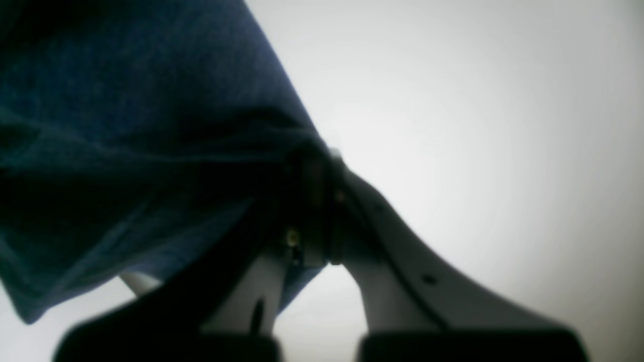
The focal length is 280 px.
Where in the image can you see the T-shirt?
(151, 126)

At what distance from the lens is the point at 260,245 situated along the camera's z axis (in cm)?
7.1

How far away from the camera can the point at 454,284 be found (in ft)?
0.186

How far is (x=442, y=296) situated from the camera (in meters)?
0.053
